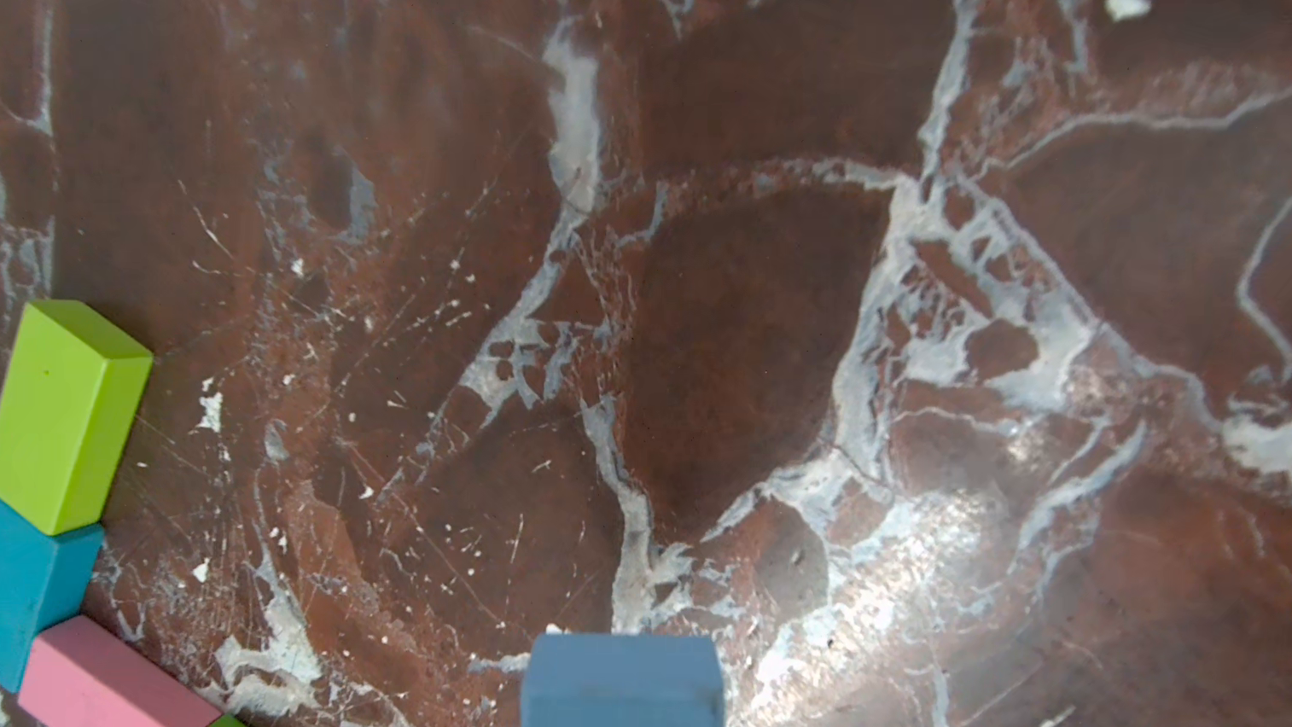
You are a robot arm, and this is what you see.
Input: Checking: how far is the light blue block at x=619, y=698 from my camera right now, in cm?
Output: 7.9 centimeters.
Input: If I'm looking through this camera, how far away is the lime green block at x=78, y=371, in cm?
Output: 16.4 centimeters.
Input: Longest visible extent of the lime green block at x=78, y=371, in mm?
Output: 64 millimeters.
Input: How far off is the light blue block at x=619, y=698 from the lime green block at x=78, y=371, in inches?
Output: 7.2 inches.
